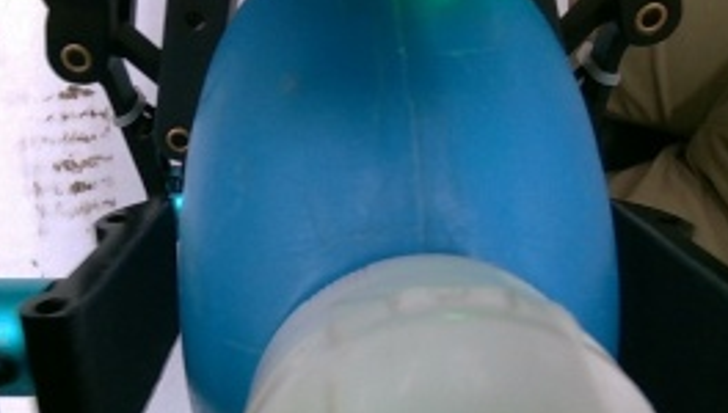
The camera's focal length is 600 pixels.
1. distance camera the pale cap at (x=450, y=395)
(Unit: m)
0.052 metres
2. distance camera the surface at (x=459, y=295)
(Unit: m)
0.059 metres
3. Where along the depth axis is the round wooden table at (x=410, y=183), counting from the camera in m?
can't see any round wooden table
4. Range to the surface at (x=423, y=249) in m?
0.066 metres
